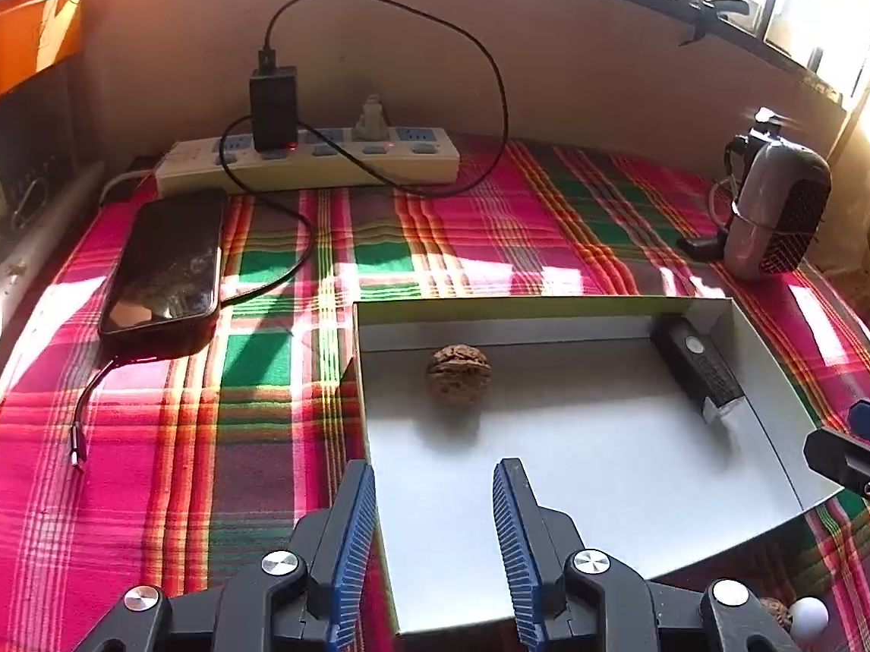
### Is this statement true or false: the power strip @ column 311, row 158 is not to the right of the phone @ column 167, row 272?
false

### If you cut out the phone @ column 167, row 272 and the walnut @ column 459, row 374 and pasted them in a row keeping their left-to-right order, which would be leftmost, the walnut @ column 459, row 374 or the phone @ column 167, row 272?
the phone

### If a background remover erased everything farther away than the nearer of the power strip @ column 311, row 158 and the black light @ column 698, row 363, would the power strip @ column 311, row 158 be erased?
yes

### Would the left-right distance between the power strip @ column 311, row 158 and the walnut @ column 459, row 374 start shrinking if the power strip @ column 311, row 158 rolled toward the left of the picture?
no

### When adding a border on one side to centre the shallow grey box lid @ column 584, row 484, which side is left without a border, right or left?
left

